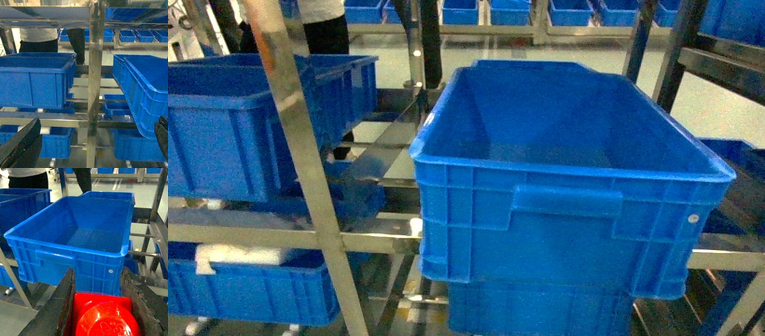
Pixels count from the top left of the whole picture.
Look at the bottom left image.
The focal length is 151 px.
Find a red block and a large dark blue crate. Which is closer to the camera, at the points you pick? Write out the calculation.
Red block: pixel (102, 315), depth ≈ 6.6 cm
Large dark blue crate: pixel (81, 234), depth ≈ 74.2 cm
Comparison: 6.6 < 74.2
Closer to the camera: red block
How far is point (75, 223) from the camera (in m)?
0.790
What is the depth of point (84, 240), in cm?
69.7
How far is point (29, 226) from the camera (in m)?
0.487
